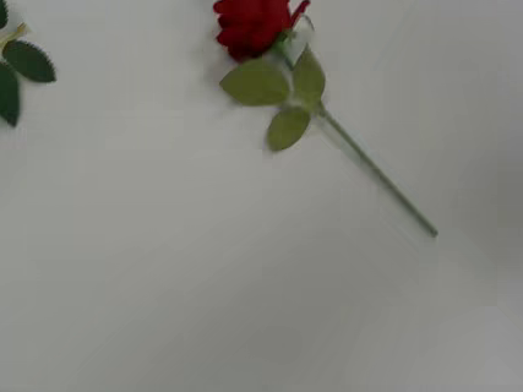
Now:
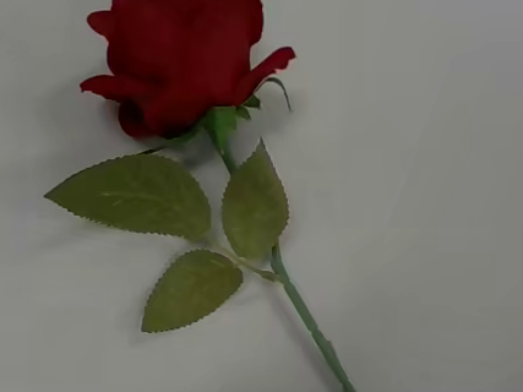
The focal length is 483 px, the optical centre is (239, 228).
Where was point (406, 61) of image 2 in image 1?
[361, 2]
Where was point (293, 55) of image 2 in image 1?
[309, 2]
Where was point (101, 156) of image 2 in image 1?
[226, 74]
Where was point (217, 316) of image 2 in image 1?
[300, 143]
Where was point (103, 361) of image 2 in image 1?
[254, 169]
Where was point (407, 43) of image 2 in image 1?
out of view
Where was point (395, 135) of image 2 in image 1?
[366, 41]
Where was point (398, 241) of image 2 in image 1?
[382, 96]
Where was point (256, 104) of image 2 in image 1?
[294, 34]
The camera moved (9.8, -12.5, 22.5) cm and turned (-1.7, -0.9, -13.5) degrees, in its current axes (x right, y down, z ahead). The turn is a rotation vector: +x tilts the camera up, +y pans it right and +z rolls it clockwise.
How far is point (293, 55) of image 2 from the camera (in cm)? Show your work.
Match in image 1: (309, 2)
Lens distortion: small
Corrected for the turn = (309, 2) rotated by (1.7, 0.9, 13.5) degrees = (371, 8)
Shift in x = 371 − 293 = 78 px
Pixels from centre = 371 − 239 = 132 px
Depth = (focal length × move right − pixels from centre × move ahead) ÷ shift = (483 × 9.8 − 132 × 22.5) ÷ 78 = (4733.4 − 2970) ÷ 78 = 1763.4 ÷ 78 = 22.6 cm
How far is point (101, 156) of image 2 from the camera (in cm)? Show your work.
Match in image 1: (226, 74)
Lens distortion: small
Corrected for the turn = (226, 74) rotated by (1.7, 0.9, 13.5) degrees = (272, 60)
Shift in x = 272 − 101 = 171 px
Pixels from centre = 272 − 239 = 33 px
Depth = (focal length × move right − pixels from centre × move ahead) ÷ shift = (483 × 9.8 − 33 × 22.5) ÷ 171 = (4733.4 − 742.5) ÷ 171 = 3990.9 ÷ 171 = 23.3 cm
